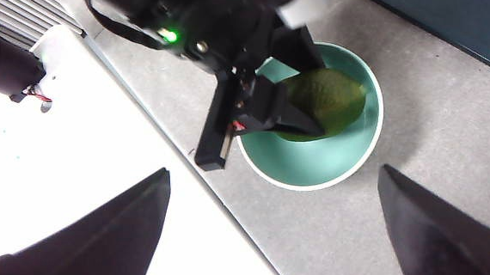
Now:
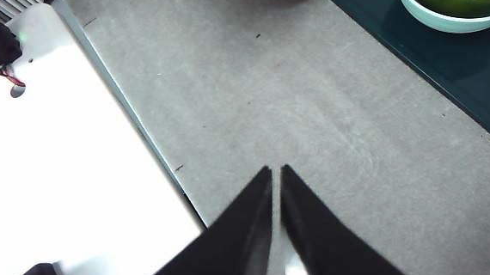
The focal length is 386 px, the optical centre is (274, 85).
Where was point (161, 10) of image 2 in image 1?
hidden
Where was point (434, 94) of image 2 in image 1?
[426, 37]
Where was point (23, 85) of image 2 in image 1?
[50, 101]
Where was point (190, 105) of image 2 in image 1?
[194, 92]
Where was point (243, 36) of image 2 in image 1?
hidden
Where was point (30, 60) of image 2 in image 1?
[53, 77]
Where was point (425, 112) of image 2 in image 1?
[419, 56]
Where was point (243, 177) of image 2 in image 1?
hidden
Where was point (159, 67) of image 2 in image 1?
[163, 62]
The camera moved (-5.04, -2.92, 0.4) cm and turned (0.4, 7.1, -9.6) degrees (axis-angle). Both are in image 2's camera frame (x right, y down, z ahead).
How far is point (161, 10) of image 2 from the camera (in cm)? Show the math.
Same point in image 1: hidden, so can't triangulate
Depth by eye ~ 45.8 cm
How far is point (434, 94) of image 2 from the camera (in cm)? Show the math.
Same point in image 1: (426, 37)
Lens distortion: small
Corrected for the turn = (426, 37) rotated by (-0.4, -7.1, 9.6) degrees = (379, 63)
Shift in x = 379 - 434 = -55 px
Pixels from centre = 379 - 274 = 105 px
Depth = (focal length * move right - pixels from centre * move ahead) / shift = (386 * (-5.04) - 105 * 0.4) / (-55) = (-1945.44 - 42) / (-55) = -1987.44 / (-55) = 36.1 cm
